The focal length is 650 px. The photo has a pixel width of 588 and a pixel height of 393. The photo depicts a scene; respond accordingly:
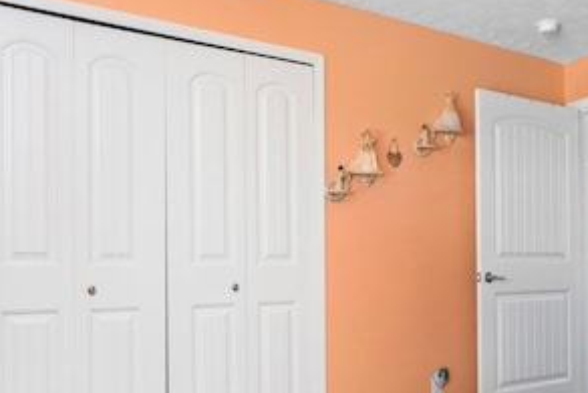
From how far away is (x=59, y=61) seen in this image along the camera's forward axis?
2.94 metres

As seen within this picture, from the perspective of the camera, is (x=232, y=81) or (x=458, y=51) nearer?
(x=232, y=81)

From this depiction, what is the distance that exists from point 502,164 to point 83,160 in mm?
2315

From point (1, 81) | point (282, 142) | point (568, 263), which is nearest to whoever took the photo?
point (1, 81)

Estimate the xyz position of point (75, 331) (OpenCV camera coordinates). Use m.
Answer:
(-0.90, 0.58, 2.86)

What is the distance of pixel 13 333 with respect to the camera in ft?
9.06

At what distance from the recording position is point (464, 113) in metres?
3.90

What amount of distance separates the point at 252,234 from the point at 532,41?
211cm

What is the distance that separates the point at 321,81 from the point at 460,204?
3.72 ft

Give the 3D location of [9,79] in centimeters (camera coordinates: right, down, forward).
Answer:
(-112, -46, 284)

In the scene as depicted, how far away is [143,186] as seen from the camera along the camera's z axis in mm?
3025

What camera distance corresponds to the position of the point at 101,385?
288 cm

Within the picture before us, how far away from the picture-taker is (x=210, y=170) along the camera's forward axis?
3172 millimetres

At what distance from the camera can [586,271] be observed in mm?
4105

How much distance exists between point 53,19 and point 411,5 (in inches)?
68.4

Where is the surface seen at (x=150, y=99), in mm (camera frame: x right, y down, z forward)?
(-626, -424, 3084)

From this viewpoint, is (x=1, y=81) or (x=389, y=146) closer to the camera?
(x=1, y=81)

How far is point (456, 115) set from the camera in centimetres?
366

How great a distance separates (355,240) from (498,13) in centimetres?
147

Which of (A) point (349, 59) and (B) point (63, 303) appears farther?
(A) point (349, 59)

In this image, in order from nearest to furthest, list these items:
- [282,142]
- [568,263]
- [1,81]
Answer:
[1,81] → [282,142] → [568,263]

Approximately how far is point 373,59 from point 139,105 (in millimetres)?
1305

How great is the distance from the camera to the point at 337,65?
139 inches
